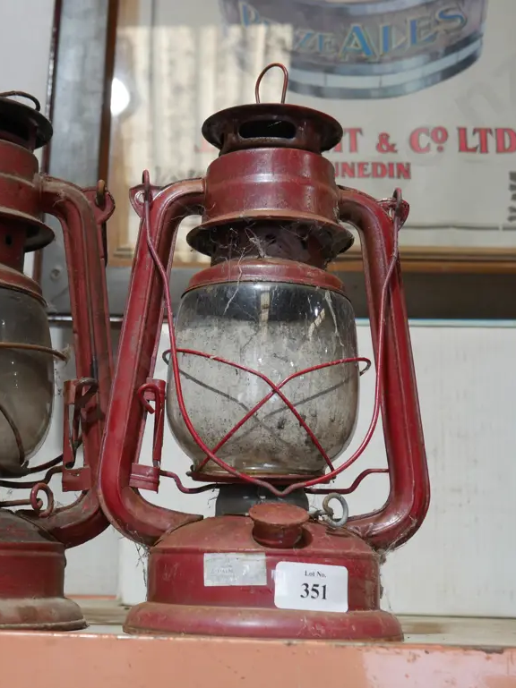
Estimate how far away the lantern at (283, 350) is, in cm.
55.7
